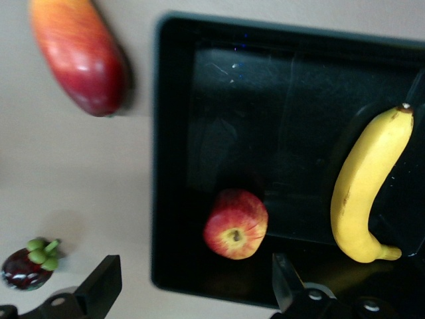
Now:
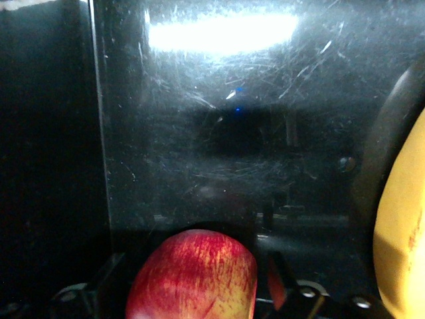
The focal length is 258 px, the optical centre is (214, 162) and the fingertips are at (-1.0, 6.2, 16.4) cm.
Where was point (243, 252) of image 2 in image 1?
[265, 208]
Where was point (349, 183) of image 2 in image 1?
[321, 171]
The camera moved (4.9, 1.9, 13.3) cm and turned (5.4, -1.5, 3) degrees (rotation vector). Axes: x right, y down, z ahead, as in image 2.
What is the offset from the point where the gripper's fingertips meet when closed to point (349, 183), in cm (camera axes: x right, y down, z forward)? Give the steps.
Same point in image 1: (321, 171)
Lens distortion: small, but the shift is too small to rely on once the turn is undone
Depth ≈ 15.1 cm
Right of the camera = (x - centre x) · depth / focal length = (349 - 214) · 15.1 / 258 = 7.9 cm
Down from the camera = (y - centre y) · depth / focal length = (183 - 162) · 15.1 / 258 = 1.2 cm
Offset = (right, down, depth) - fingertips = (7.9, 1.2, 15.1) - (-1.0, 6.2, 16.4) = (8.9, -5.0, -1.3) cm
Would closing now pinch that exact spot? no
